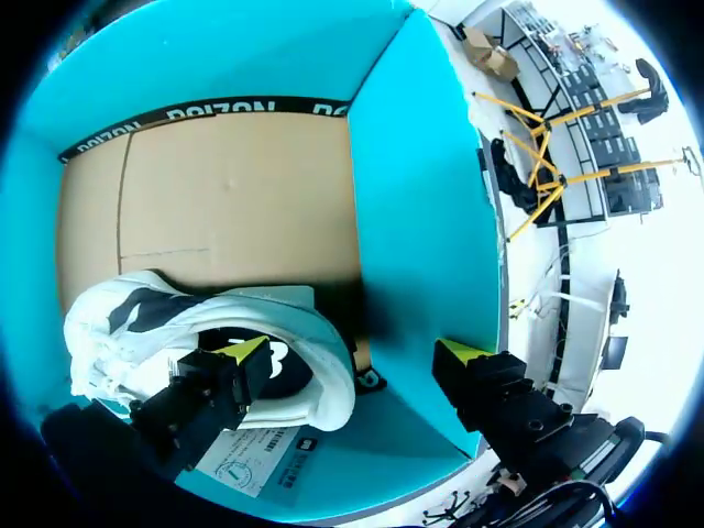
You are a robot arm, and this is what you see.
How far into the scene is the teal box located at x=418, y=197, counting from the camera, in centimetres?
around 12.6 centimetres
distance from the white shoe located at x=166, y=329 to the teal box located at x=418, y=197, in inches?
around 6.4 inches
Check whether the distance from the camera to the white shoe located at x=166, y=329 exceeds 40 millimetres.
yes
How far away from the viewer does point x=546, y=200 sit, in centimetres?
around 123.7 centimetres
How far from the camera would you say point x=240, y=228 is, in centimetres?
around 18.6 centimetres
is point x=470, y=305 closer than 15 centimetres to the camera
yes
